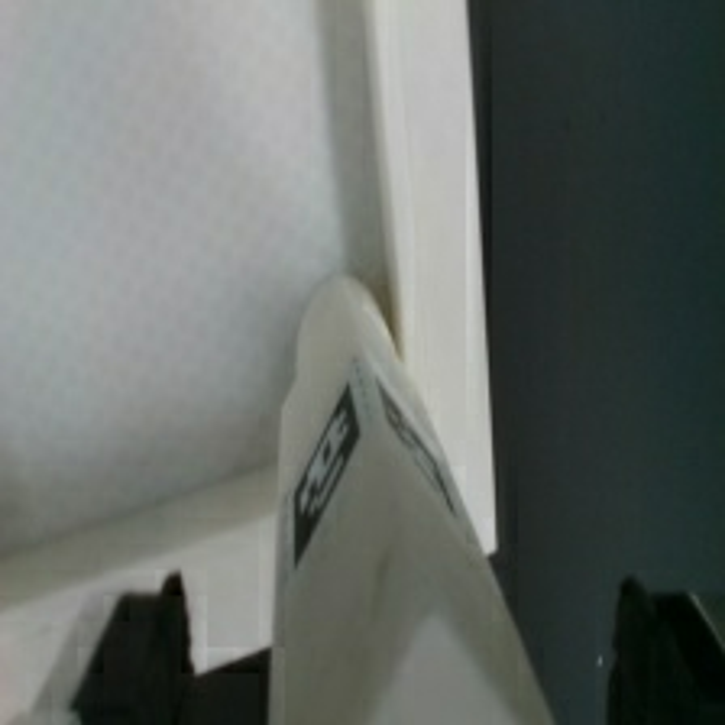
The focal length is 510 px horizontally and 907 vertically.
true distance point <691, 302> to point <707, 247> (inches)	0.5
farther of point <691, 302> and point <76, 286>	point <691, 302>
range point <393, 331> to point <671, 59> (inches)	4.7
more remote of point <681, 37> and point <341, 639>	point <681, 37>
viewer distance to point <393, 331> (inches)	7.0
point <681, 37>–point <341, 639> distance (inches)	7.5
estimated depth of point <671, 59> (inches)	7.5
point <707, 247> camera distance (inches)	8.1
